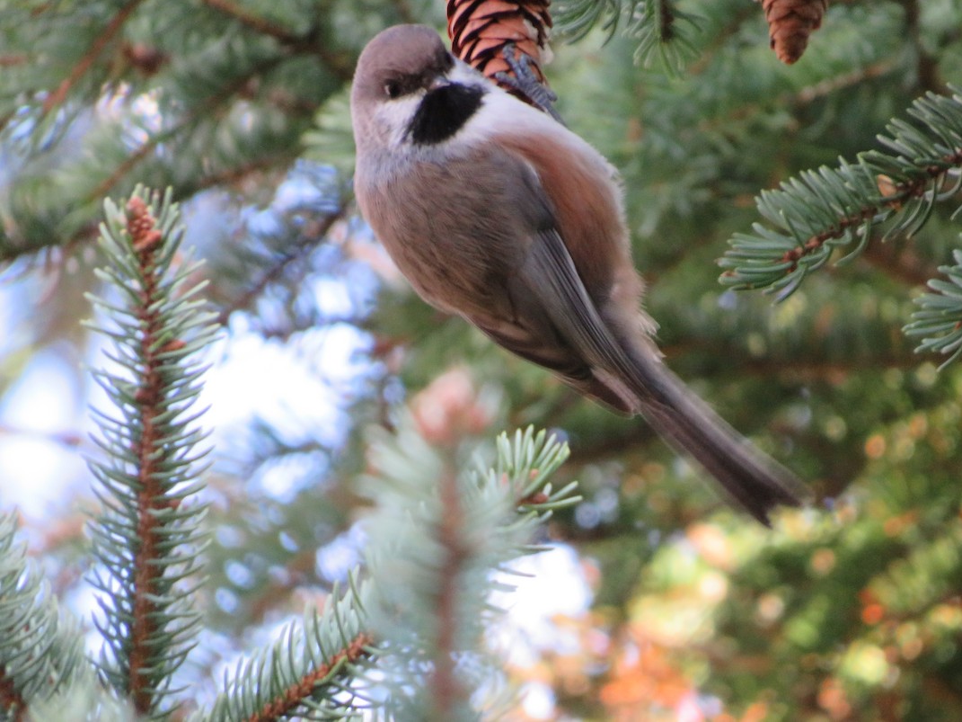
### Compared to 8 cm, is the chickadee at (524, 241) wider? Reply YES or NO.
NO

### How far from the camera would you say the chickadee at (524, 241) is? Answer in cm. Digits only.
37.1

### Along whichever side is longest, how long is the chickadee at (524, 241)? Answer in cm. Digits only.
13.7

